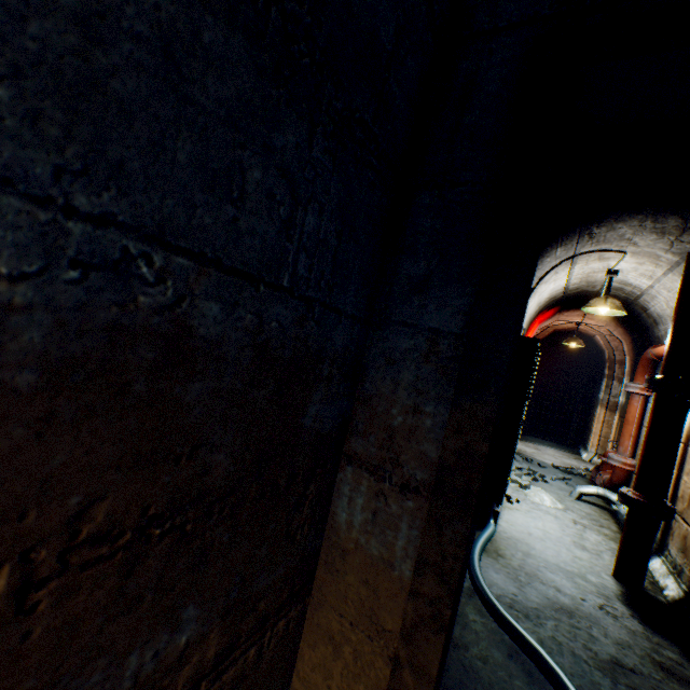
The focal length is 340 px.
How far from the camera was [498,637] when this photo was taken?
6.79ft

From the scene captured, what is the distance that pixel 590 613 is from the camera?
2482 millimetres

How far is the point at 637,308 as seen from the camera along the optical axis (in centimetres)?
497

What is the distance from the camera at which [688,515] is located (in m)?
3.03

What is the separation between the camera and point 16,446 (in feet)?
0.96

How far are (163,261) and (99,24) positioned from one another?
19 centimetres

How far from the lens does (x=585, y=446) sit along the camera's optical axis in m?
8.80

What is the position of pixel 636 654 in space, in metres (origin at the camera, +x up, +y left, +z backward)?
(-1.96, -1.84, -2.18)

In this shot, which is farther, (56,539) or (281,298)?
(281,298)

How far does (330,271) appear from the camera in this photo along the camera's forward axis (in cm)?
63

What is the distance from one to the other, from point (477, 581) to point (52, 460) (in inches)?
114

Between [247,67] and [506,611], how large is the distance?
2.91 m

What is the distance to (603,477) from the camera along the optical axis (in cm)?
538

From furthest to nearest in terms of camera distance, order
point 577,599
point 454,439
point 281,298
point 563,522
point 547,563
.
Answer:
point 563,522 > point 547,563 > point 577,599 > point 454,439 > point 281,298

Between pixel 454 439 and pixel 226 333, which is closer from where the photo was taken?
pixel 226 333

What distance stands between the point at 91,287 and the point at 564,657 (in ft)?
9.75

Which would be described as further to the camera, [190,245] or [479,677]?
[479,677]

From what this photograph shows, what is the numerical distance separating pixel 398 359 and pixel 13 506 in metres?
0.64

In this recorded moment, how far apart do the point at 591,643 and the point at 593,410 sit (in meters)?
8.30

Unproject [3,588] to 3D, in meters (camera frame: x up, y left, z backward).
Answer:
(-0.21, 0.30, -0.30)

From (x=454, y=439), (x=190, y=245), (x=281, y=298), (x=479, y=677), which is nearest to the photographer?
(x=190, y=245)

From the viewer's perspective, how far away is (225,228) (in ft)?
1.40

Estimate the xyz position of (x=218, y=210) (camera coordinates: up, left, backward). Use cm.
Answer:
(16, 15, -41)
